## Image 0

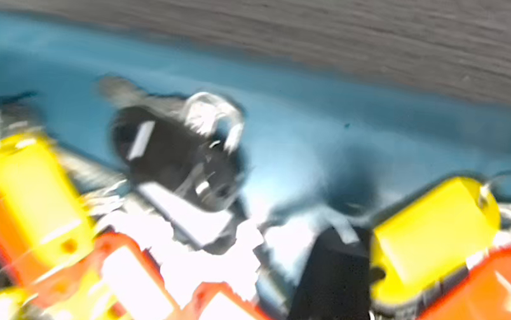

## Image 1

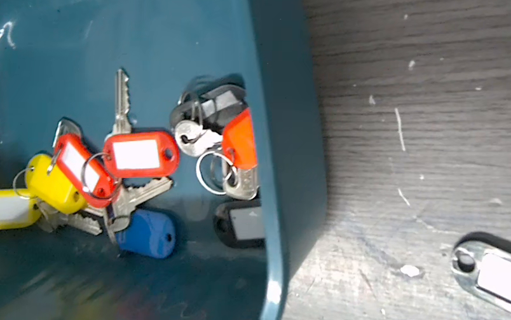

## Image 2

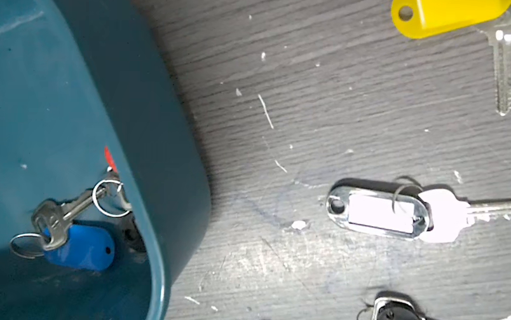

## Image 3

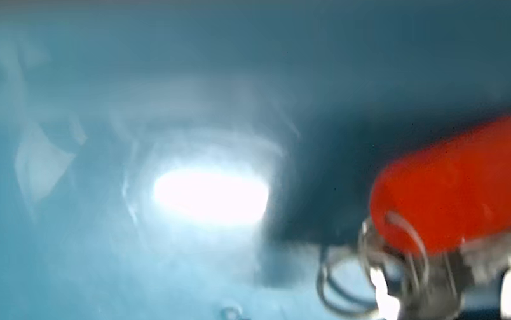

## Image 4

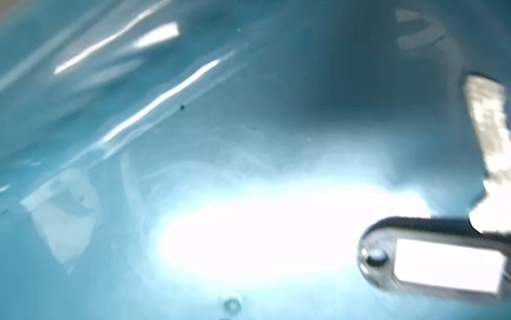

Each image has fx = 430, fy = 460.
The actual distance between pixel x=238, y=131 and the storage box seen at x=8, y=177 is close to 0.07 m.
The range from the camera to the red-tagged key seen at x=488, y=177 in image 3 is 0.08 m.
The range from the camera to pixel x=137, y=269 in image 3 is 0.12 m.
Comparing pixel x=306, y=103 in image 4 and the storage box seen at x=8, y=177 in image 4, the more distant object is the storage box seen at x=8, y=177 in image 4.
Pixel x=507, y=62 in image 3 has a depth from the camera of 0.08 m.
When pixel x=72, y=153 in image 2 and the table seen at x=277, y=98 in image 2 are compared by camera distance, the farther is pixel x=72, y=153 in image 2.
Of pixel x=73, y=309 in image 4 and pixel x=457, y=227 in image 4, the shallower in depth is pixel x=457, y=227 in image 4.
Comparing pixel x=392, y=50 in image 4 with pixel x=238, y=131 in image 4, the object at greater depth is pixel x=238, y=131 in image 4.
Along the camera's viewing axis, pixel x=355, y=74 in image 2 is 0.19 m out.
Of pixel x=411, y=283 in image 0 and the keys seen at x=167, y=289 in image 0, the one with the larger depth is the keys seen at x=167, y=289 in image 0.
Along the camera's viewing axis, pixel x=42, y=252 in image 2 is 0.29 m out.
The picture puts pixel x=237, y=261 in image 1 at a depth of 0.22 m.
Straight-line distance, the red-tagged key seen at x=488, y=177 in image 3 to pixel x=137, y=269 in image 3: 0.09 m.
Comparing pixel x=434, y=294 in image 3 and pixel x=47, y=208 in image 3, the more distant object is pixel x=47, y=208 in image 3.
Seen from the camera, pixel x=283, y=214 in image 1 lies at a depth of 0.13 m.
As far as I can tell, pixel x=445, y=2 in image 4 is 0.10 m from the camera.
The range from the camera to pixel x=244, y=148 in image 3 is 0.10 m.
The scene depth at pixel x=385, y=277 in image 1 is 0.19 m.
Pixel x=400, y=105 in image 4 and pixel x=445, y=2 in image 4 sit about 0.03 m from each other.
